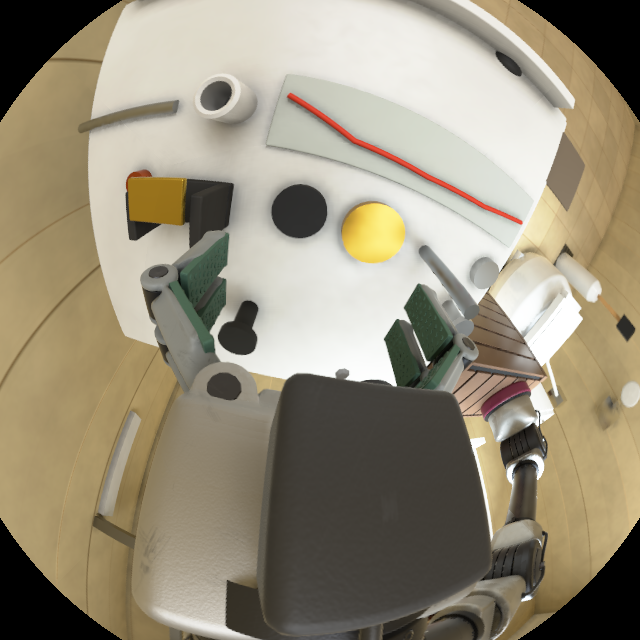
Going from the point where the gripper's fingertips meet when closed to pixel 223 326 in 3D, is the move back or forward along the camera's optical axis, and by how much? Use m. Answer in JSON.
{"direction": "forward", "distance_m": 0.108}

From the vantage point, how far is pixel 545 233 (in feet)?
2.996

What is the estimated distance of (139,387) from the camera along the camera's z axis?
788 mm

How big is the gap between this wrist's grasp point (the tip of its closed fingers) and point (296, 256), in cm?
13.2

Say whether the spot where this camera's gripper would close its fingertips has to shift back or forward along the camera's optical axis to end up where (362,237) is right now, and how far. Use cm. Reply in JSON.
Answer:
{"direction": "forward", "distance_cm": 8.7}

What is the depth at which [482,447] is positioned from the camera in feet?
4.713

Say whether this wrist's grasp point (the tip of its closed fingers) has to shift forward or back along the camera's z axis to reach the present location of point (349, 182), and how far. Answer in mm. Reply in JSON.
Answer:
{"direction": "forward", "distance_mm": 60}

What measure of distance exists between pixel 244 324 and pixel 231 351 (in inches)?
1.81

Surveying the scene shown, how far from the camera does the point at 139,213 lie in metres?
0.134

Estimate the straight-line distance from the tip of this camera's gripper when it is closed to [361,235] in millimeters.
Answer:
119

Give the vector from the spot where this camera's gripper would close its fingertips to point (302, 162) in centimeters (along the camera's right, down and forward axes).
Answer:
(-1.6, -13.5, 4.7)

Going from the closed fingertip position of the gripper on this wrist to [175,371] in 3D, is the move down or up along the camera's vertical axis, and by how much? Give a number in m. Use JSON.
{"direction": "down", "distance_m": 0.039}

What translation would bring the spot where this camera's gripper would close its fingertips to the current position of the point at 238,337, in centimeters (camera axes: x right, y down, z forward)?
(-9.2, 3.7, 11.3)

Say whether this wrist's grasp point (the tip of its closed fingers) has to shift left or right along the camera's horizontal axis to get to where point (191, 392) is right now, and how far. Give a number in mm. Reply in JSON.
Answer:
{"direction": "left", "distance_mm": 28}

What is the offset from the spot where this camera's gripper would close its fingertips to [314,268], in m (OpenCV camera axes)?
(-0.005, -0.044, 0.127)

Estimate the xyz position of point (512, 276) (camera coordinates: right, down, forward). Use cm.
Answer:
(118.6, -26.8, 102.4)

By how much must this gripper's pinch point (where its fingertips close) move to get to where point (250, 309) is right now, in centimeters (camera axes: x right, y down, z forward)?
(-8.8, 0.3, 14.7)

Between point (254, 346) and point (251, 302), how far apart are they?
6.6cm

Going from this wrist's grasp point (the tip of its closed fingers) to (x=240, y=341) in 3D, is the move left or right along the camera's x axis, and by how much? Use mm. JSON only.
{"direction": "left", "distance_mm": 91}

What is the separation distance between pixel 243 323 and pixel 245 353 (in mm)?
42
